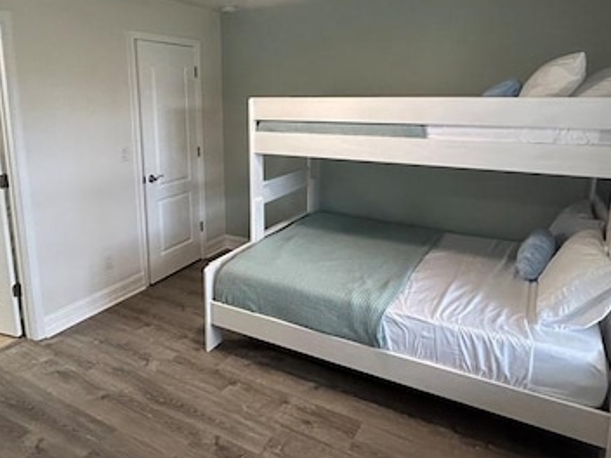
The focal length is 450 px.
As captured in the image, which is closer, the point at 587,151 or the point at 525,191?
the point at 587,151

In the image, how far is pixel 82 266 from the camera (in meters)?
3.22

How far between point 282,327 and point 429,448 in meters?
0.91

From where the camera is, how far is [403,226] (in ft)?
12.1

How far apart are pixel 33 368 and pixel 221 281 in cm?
124

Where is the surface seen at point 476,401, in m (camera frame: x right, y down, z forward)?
(0.77, 0.77, 2.26)

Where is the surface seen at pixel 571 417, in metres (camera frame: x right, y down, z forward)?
(1.09, 0.76, 2.09)

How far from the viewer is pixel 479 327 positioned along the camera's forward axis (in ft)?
7.31

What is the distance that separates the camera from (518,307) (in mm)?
2341

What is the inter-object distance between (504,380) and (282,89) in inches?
115

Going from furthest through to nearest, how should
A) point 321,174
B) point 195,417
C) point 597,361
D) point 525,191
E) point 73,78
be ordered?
point 321,174
point 525,191
point 73,78
point 195,417
point 597,361

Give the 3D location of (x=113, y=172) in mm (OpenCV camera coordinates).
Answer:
(-1483, -447, 3325)

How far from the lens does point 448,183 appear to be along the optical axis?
363 centimetres

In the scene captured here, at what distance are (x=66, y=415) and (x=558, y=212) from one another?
11.0 ft

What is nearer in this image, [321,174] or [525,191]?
[525,191]

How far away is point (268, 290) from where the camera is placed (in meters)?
2.65

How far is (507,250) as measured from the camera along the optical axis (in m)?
3.16

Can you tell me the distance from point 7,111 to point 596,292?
10.5 ft

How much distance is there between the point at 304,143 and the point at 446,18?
5.30 ft

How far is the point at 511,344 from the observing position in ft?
7.09

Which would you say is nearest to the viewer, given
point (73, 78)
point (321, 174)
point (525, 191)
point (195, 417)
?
point (195, 417)

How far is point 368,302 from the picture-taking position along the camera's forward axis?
243 cm

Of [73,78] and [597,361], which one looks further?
[73,78]
